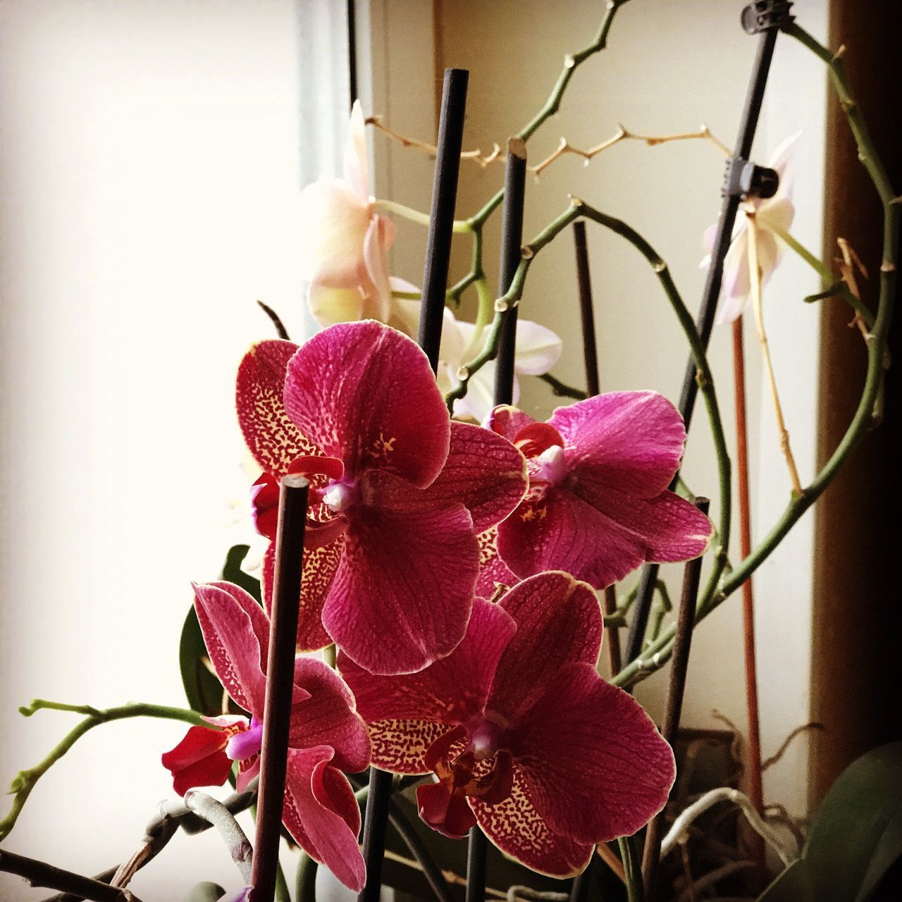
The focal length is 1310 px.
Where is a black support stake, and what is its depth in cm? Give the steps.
Position in the image: (728, 208)
Edge pixels: (630, 659), (774, 0)
Span in pixels = √((774 − 630)² + (659 − 0)²) = 675 px
True span ≈ 22.1 cm
Depth = focal length × true span ÷ span in pixels = 1310 × 22.1 ÷ 675 = 42.9 cm
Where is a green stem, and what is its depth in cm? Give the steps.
Position in the image: (870, 385)
Edge pixels: (631, 683), (839, 60)
Span in pixels = √((839 − 631)² + (683 − 60)²) = 657 px
True span ≈ 23.9 cm
Depth = focal length × true span ÷ span in pixels = 1310 × 23.9 ÷ 657 = 47.7 cm
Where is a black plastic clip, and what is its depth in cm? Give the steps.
Position in the image: (750, 180)
Edge pixels: (724, 176), (779, 185)
Span in pixels = √((779 − 724)² + (185 − 176)²) = 56 px
True span ≈ 1.8 cm
Depth = focal length × true span ÷ span in pixels = 1310 × 1.8 ÷ 56 = 42.1 cm
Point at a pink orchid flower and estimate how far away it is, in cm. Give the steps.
Position in the image: (374, 492)
Edge pixels: (323, 332), (431, 662)
Span in pixels = √((431 − 323)² + (662 − 332)²) = 347 px
True span ≈ 8.2 cm
Depth = focal length × true span ÷ span in pixels = 1310 × 8.2 ÷ 347 = 31.0 cm
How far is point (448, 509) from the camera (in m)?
0.310
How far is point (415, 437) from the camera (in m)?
0.307
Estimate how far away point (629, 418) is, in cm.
36.2
